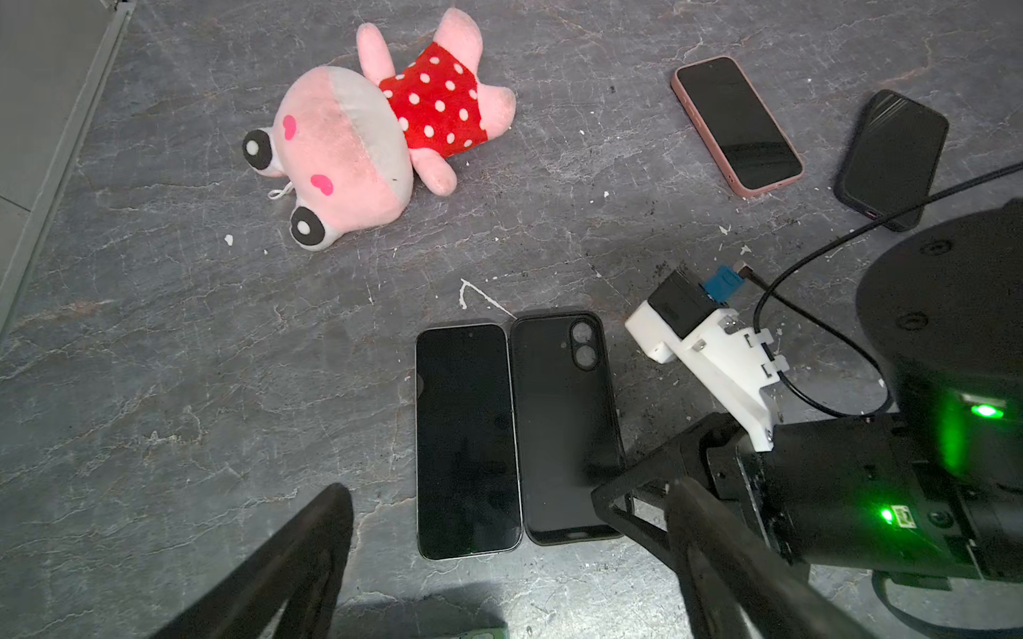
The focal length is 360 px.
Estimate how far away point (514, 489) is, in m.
0.252
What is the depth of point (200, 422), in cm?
25.8
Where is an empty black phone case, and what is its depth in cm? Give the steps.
Position in the image: (563, 426)
Edge pixels: (515, 431), (618, 422)
Size in pixels = sqrt((618 - 515)^2 + (431 - 422)^2) = 103 px
Physical size: about 7.7 cm
Depth = focal length * physical size / size in pixels = 360 * 7.7 / 103 = 26.9 cm
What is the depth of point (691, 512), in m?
0.085
